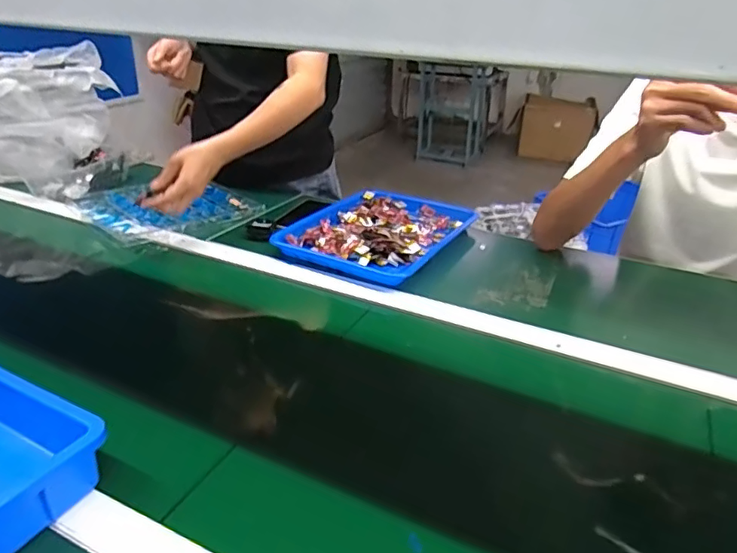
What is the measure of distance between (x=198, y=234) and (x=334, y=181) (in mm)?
348

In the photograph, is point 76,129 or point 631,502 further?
point 76,129

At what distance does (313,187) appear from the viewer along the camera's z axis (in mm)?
1120

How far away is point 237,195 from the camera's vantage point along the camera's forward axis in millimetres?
1051

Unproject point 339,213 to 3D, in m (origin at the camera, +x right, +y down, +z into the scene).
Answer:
(-0.050, -0.109, 0.950)

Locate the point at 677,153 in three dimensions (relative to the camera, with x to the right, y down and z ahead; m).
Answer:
(0.467, -0.186, 0.825)

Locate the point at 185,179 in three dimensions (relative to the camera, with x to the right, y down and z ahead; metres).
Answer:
(-0.278, -0.147, 0.827)

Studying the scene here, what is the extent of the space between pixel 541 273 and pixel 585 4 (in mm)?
691

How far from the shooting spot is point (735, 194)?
2.630 ft

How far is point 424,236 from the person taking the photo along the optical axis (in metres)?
0.91

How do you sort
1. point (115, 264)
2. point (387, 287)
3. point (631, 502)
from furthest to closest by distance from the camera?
point (115, 264)
point (631, 502)
point (387, 287)

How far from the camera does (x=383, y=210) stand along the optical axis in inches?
38.22

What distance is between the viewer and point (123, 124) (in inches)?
87.15

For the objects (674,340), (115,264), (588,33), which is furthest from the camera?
(115,264)

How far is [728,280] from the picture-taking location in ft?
2.87

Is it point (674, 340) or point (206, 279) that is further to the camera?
point (206, 279)

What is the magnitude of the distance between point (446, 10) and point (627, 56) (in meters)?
0.06

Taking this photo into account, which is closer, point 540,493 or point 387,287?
point 387,287

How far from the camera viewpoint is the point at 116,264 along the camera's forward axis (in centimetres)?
128.6

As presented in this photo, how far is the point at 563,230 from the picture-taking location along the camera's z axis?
85.1 centimetres

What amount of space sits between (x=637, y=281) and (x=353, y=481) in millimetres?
796

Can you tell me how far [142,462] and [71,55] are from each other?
98.8 cm

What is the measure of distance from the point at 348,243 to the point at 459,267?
0.21 metres
